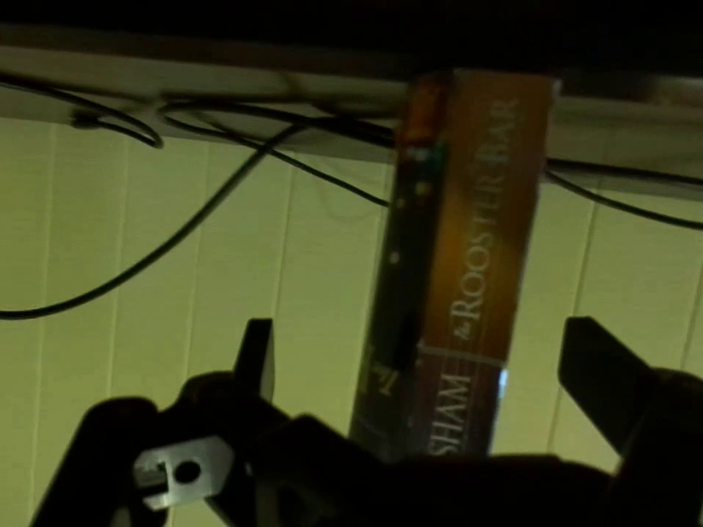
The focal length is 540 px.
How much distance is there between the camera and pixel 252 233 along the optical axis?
0.479 m

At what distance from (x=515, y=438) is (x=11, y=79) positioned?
1.424 feet

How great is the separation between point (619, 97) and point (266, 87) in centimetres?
12.0

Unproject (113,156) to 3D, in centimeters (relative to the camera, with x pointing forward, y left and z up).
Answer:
(49.8, 22.6, 10.2)

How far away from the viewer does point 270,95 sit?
0.222m

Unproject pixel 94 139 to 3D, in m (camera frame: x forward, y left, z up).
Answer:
(0.499, 0.244, 0.118)

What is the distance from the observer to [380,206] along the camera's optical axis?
454 millimetres

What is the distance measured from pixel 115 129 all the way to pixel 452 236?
14.36 inches

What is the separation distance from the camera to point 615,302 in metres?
0.428

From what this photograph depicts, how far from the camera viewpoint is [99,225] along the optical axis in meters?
0.509

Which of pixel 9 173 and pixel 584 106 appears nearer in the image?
pixel 584 106

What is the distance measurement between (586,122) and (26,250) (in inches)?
21.01

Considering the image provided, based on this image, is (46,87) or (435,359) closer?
(435,359)

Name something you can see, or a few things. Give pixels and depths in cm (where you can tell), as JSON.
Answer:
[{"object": "book", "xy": [460, 241], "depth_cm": 14.0}, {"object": "black cables", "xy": [13, 315]}]

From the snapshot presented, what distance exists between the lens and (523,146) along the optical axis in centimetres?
13.9

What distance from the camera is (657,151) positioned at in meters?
0.233

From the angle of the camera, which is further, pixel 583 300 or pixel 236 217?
pixel 236 217

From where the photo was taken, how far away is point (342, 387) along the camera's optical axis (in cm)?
47.5
